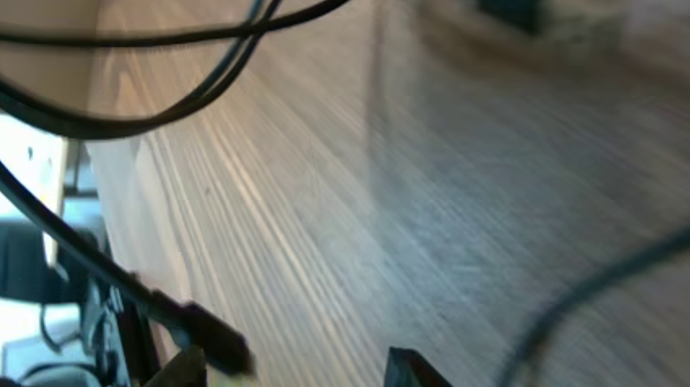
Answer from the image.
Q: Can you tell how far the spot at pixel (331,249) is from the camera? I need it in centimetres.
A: The spot at pixel (331,249) appears at a camera distance of 21.9 centimetres.
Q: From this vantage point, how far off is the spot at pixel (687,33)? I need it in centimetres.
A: The range from the camera to the spot at pixel (687,33) is 11.3 centimetres.
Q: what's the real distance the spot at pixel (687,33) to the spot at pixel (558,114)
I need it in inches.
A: distance from the spot at pixel (687,33) to the spot at pixel (558,114) is roughly 1.3 inches
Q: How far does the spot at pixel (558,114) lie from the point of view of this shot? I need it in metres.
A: The spot at pixel (558,114) lies at roughly 0.137 metres from the camera.
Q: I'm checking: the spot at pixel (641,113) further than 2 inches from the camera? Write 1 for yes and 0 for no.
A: 1
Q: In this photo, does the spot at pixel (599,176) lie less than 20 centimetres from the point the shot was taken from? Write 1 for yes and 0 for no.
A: 1
